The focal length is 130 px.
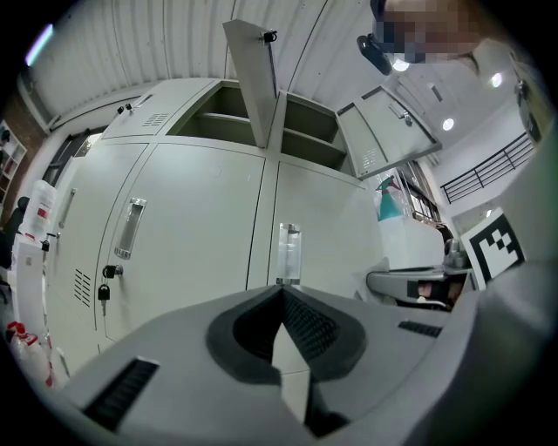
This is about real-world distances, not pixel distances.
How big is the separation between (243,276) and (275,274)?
51 mm

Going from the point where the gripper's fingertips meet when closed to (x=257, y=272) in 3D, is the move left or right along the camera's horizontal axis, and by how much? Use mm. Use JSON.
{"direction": "left", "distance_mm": 44}

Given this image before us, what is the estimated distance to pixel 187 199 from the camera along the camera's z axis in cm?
19.7

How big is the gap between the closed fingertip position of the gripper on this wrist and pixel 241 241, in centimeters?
11.9

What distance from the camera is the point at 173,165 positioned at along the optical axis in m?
0.206

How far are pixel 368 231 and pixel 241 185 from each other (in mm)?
310

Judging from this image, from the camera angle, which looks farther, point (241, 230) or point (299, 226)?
point (299, 226)

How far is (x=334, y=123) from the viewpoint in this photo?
536 mm

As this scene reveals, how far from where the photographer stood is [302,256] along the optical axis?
8.83 inches

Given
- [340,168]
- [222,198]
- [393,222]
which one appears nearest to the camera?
[222,198]

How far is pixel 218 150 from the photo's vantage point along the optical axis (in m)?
0.245

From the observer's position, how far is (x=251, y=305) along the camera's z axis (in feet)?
0.236

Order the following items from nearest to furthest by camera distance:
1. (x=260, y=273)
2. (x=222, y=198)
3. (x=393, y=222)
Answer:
1. (x=260, y=273)
2. (x=222, y=198)
3. (x=393, y=222)

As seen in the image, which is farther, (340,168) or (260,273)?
(340,168)

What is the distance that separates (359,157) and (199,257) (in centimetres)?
50.5

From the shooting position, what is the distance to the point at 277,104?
14.59 inches

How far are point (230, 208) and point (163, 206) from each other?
120 mm

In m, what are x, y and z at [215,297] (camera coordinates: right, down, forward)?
(-0.095, 0.110, 0.165)

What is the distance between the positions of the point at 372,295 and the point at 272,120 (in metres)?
0.466

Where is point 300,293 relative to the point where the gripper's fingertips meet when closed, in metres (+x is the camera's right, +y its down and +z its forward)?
(0.007, 0.000, -0.019)

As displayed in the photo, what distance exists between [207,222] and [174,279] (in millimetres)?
101

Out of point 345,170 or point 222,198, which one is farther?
point 345,170

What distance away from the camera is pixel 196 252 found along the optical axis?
0.178 metres

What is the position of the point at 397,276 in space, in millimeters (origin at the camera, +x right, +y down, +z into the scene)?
(136, 63, 118)

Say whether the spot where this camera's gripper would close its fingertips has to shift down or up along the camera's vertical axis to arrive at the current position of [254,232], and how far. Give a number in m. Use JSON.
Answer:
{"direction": "up", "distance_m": 0.037}

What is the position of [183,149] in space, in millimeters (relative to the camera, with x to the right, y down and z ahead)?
(-209, -158, 223)

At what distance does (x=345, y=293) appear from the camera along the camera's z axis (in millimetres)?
224
